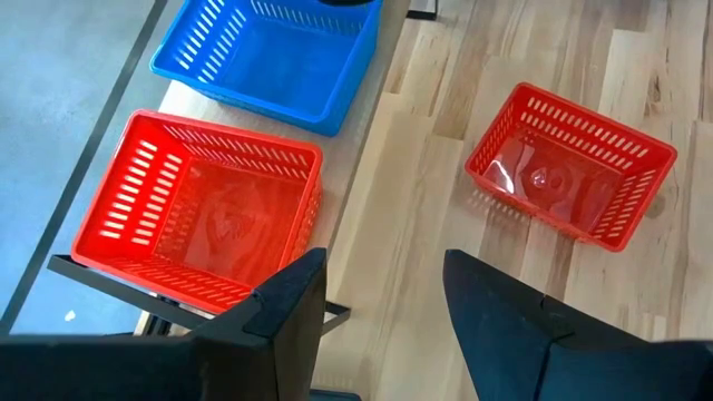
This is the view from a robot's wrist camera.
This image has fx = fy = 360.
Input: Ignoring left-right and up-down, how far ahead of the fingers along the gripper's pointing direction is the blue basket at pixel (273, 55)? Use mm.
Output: 253 mm
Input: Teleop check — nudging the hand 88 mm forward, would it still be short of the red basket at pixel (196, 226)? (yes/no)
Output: yes
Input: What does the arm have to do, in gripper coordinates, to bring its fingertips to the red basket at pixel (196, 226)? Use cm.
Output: left: 14.2 cm, down: 6.1 cm, forward: 16.9 cm
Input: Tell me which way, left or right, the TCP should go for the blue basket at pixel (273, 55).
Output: left
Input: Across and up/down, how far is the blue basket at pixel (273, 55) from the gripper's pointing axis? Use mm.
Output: left: 88 mm, up: 71 mm
